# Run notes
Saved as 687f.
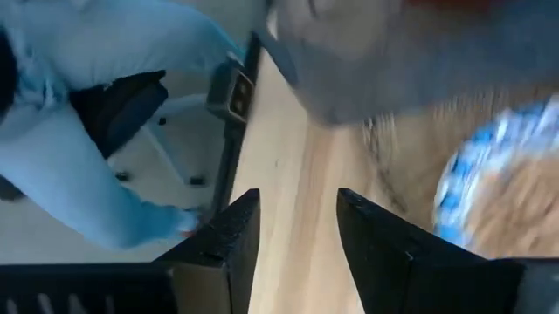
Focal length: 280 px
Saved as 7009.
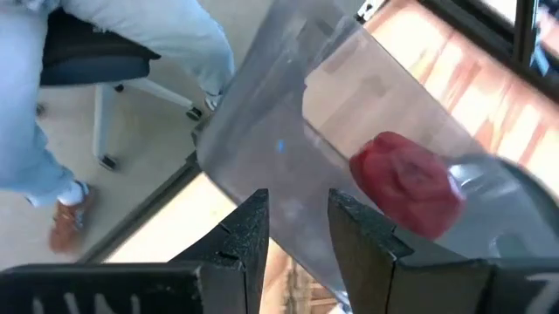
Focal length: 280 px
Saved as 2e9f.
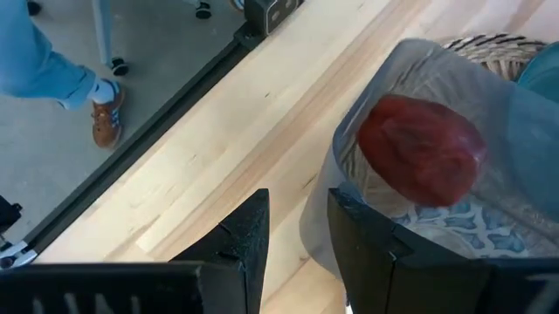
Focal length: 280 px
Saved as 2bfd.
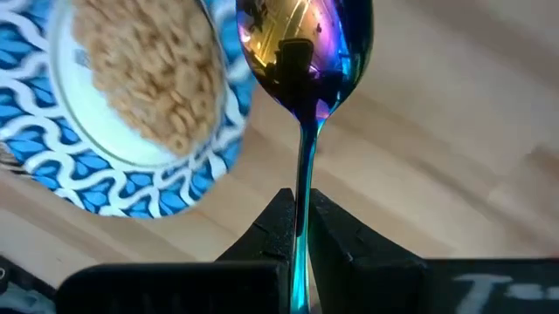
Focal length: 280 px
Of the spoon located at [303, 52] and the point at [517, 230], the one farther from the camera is the point at [517, 230].
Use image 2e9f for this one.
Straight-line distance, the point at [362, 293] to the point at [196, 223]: 0.219 m.
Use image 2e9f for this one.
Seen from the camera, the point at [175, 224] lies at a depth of 0.268 m.
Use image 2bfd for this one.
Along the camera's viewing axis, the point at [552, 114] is 0.164 m out.
